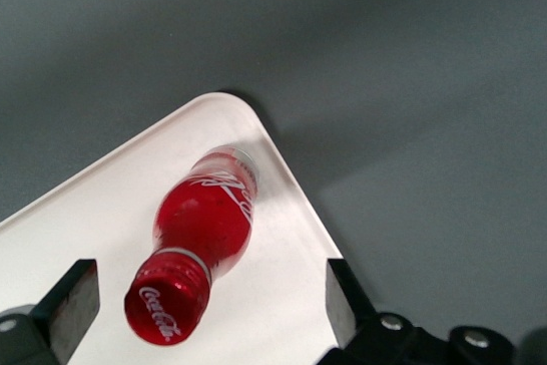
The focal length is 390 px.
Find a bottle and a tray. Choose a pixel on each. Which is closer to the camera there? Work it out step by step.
Bottle: pixel (203, 218), depth ≈ 17.9 cm
Tray: pixel (263, 324), depth ≈ 32.1 cm
Compare the depths: 17.9 < 32.1
Closer: bottle
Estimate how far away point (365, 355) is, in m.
0.08
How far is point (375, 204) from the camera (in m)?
0.30
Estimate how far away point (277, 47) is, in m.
0.30
